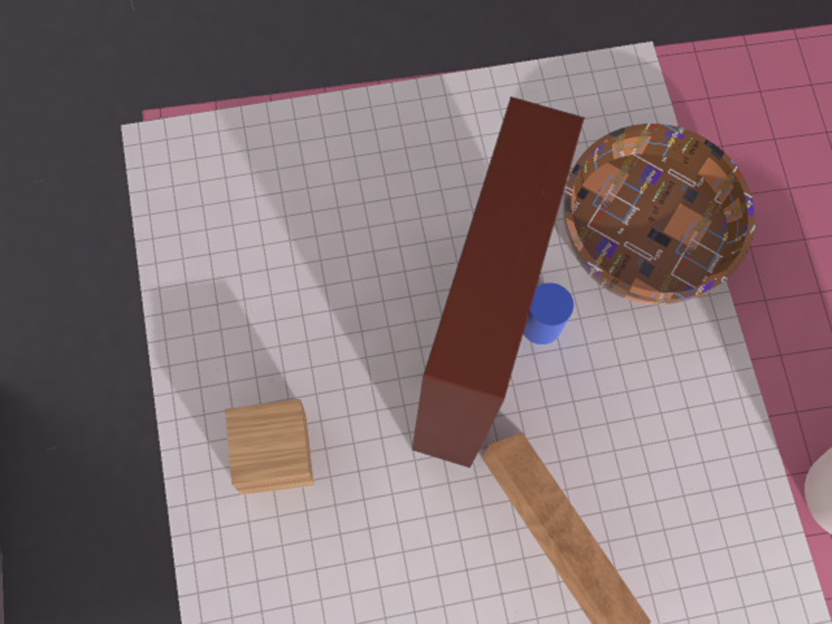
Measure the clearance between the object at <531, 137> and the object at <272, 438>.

about 6.2 cm

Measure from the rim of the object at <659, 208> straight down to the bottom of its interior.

about 2.6 cm

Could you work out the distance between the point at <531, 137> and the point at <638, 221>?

about 20.7 cm

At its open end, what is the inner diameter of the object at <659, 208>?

about 11.4 cm

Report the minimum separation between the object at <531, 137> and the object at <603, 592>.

about 0.5 cm

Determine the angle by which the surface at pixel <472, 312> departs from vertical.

about 90 degrees

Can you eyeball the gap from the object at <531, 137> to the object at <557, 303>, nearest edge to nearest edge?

about 0.4 cm

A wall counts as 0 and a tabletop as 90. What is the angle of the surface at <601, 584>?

about 34 degrees

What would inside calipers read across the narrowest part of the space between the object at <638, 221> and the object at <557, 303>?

about 2.6 cm

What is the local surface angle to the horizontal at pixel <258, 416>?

about 0 degrees

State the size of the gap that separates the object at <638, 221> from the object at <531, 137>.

about 2.0 cm

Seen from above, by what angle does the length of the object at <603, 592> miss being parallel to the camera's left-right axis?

about 57 degrees

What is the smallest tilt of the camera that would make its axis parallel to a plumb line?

about 18 degrees

